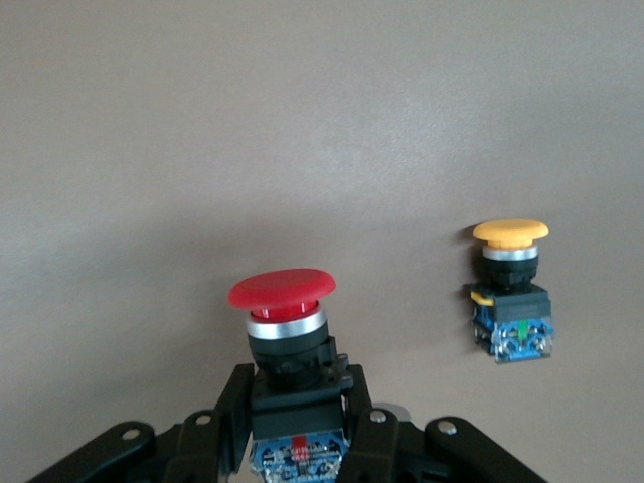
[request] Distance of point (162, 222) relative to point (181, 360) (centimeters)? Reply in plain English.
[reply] ~8 cm
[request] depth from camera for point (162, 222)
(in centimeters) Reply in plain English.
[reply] Approximately 22 cm.
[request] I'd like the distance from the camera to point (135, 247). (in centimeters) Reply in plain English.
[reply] The camera is 22 cm from point (135, 247).
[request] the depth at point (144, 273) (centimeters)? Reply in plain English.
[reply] Depth: 23 cm.
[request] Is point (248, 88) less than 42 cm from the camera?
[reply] Yep
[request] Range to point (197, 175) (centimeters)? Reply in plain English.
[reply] Looks like 22 cm.
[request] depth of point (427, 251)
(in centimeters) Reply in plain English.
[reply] Close to 24 cm.
